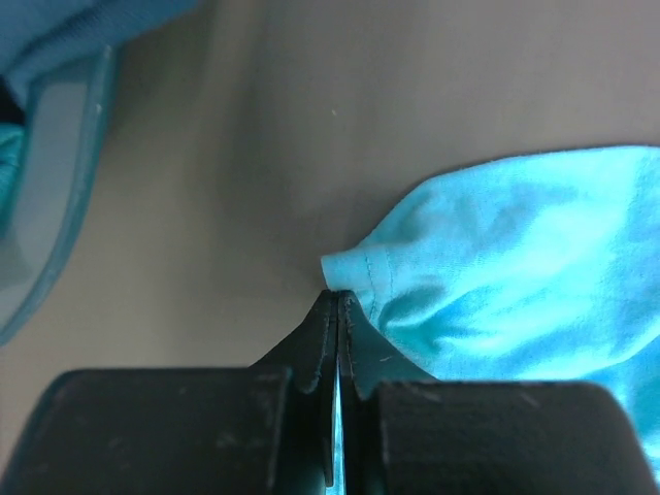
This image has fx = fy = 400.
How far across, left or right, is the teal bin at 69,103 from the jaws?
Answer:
left: 4.1 cm
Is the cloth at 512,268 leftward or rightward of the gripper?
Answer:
right
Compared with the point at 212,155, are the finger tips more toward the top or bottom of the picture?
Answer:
bottom
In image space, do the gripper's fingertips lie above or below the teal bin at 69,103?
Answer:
below
